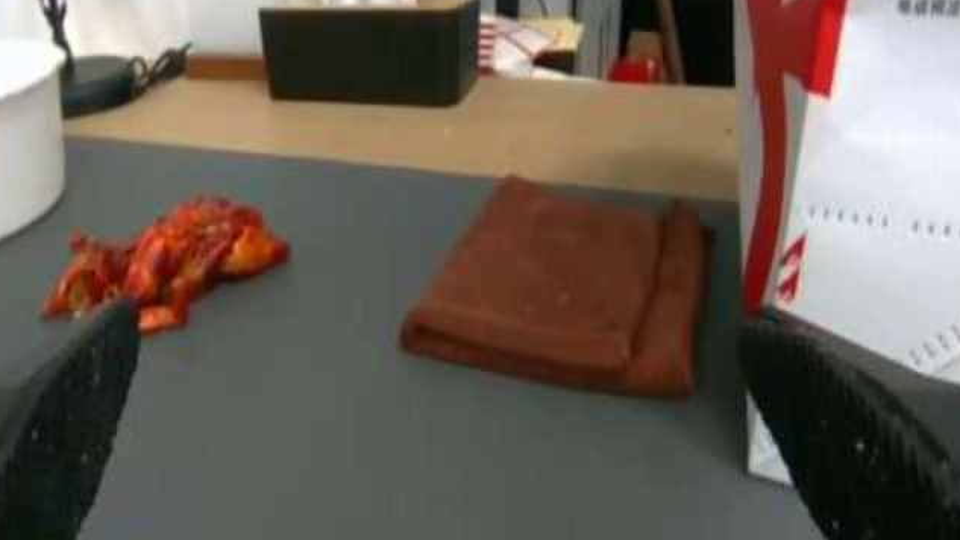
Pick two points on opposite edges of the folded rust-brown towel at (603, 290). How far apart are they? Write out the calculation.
Actual size ≈ 15.3 cm
Opposite edges: (440, 267), (703, 305)
Apparent size = sqrt((703 - 440)^2 + (305 - 267)^2) = 266 px
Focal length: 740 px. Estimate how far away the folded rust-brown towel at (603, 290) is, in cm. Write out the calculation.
Depth = focal length * actual size / apparent size = 740 * 15.3 / 266 = 42.6 cm
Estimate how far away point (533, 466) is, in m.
0.35
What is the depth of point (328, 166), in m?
0.68
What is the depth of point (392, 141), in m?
0.72
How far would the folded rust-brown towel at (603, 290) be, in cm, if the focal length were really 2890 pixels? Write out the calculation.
Depth = focal length * actual size / apparent size = 2890 * 15.3 / 266 = 166.2 cm
